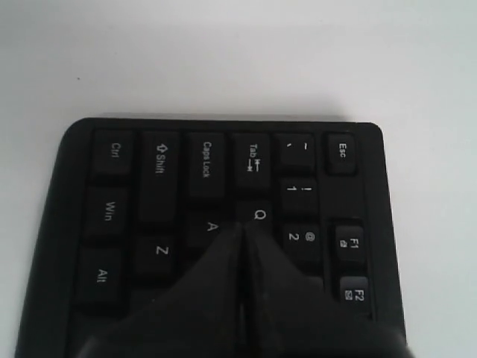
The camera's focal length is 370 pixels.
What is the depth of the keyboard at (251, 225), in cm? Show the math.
Actual size ≈ 14.3 cm
Endpoints: (37, 241), (391, 216)
Size in the image = √((391 - 37)² + (241 - 216)²) = 355 px
Distance from the camera = focal length · actual size / size in the image = 370 · 14.3 / 355 = 14.9 cm
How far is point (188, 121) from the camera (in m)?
0.16
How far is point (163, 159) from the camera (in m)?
0.15
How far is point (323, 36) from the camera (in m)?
0.20
